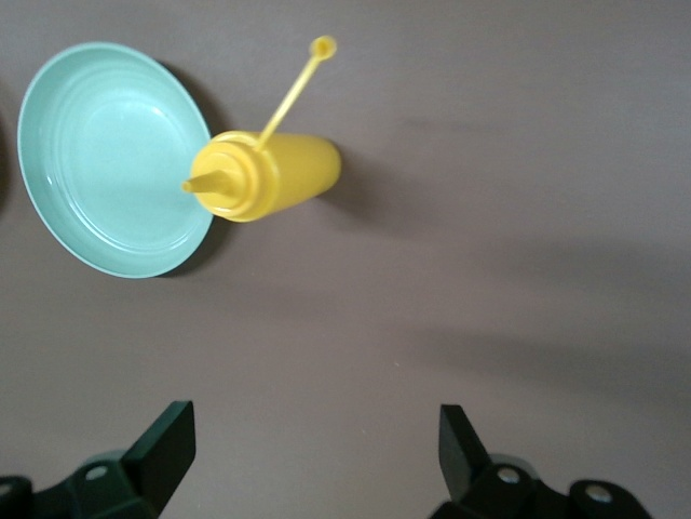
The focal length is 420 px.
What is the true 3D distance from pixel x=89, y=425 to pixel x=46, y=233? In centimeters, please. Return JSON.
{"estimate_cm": 23.1}

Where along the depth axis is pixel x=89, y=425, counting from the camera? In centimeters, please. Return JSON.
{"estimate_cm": 48.8}

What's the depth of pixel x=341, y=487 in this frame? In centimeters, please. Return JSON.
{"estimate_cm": 43.3}

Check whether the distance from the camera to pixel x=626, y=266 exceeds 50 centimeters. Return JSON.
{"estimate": false}

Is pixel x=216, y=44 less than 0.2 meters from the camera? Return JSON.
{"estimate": false}

